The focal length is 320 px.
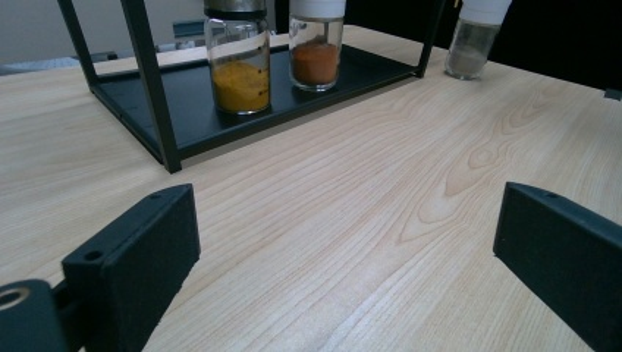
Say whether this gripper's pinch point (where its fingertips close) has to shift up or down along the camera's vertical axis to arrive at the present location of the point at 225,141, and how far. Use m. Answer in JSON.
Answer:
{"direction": "up", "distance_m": 0.040}

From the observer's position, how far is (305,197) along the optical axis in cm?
24.5

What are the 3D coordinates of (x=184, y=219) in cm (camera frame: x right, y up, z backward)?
(-3.4, -1.2, -8.7)

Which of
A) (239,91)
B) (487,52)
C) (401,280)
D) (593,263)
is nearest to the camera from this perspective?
(593,263)

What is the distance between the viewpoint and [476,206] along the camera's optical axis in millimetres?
250

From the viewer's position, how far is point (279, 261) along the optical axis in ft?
0.640

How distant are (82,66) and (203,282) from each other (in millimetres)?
307

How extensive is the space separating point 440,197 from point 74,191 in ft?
0.920

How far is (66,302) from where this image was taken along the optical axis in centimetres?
5.9

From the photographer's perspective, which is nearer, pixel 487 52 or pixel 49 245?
pixel 49 245

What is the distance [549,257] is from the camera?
3.01 inches

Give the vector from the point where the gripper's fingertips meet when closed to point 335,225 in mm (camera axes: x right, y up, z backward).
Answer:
(8, -26, -109)

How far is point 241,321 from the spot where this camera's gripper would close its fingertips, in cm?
9.6

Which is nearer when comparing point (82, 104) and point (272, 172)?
point (272, 172)

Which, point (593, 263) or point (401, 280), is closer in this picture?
point (593, 263)

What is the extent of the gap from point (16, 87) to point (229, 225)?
1.129 feet

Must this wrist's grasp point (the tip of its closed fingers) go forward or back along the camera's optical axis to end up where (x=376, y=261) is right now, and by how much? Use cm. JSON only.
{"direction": "forward", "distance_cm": 8.6}

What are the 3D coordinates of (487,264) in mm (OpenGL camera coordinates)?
(114, -57, -204)

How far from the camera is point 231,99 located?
0.314 m

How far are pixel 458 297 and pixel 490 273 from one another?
0.032 m

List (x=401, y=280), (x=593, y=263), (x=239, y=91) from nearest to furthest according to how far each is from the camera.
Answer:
1. (x=593, y=263)
2. (x=401, y=280)
3. (x=239, y=91)

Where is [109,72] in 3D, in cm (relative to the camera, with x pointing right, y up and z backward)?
(-26.3, 13.6, -41.3)

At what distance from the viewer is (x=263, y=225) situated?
0.219m

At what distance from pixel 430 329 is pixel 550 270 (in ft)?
0.353

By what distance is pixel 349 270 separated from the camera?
0.193 m

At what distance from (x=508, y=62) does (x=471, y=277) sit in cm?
69.6

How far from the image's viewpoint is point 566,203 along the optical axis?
0.077 meters
